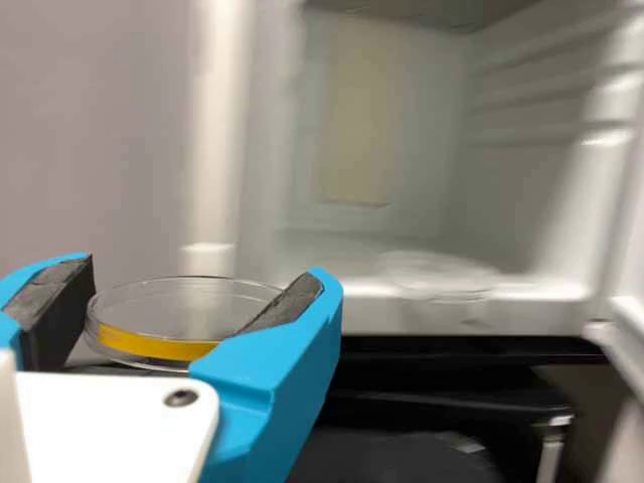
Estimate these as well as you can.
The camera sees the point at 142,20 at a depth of 30.3 centimeters.
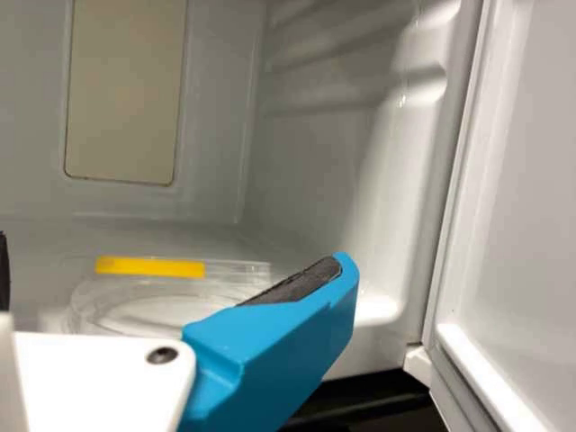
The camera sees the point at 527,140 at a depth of 15.5 centimeters.
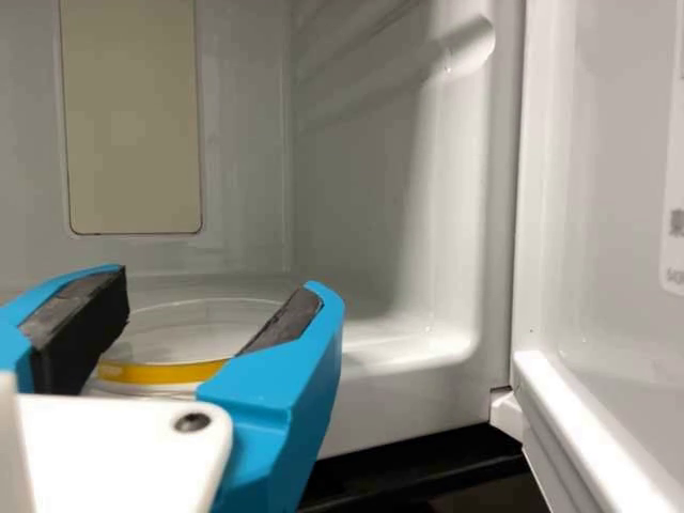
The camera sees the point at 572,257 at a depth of 14.8 centimeters.
